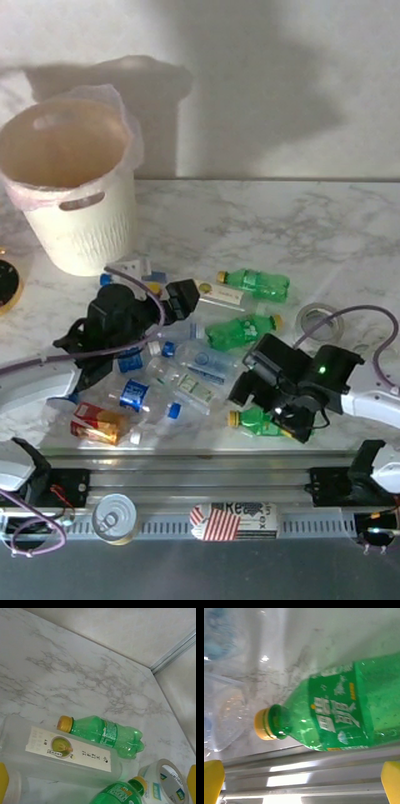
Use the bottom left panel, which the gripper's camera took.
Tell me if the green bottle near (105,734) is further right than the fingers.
yes
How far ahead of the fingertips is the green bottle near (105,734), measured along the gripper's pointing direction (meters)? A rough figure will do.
~0.17 m
